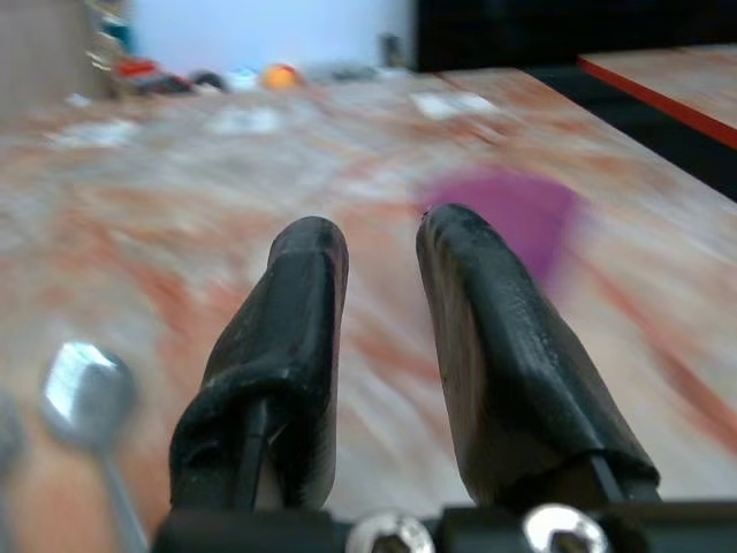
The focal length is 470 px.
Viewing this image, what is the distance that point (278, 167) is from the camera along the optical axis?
544mm

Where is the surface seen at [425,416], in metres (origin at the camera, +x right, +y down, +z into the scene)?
(0.027, 0.068, 0.218)

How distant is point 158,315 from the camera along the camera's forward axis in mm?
310

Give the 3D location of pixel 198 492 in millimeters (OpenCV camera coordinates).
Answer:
(-23, 30, 63)

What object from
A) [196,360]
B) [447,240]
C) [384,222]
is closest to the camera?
[447,240]

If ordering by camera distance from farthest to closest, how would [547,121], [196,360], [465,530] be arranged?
[547,121] > [196,360] > [465,530]

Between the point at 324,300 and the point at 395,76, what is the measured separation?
1.110 m

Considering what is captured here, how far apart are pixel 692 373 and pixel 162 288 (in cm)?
33.6

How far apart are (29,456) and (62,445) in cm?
1.4

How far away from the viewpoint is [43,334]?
0.300 meters

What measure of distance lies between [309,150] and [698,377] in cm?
48.0

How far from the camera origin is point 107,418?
23.1 centimetres

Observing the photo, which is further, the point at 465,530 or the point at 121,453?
the point at 121,453

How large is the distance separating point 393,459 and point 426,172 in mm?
356

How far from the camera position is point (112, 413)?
234mm

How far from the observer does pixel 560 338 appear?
65 mm

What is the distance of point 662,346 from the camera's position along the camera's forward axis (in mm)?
253

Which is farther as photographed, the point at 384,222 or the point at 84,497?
the point at 384,222

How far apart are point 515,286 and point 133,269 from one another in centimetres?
36.8

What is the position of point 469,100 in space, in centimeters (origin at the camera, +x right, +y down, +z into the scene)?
(16.6, -28.4, 76.4)

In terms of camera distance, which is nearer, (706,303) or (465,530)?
(465,530)

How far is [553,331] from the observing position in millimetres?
65

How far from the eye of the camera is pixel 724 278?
0.984 feet
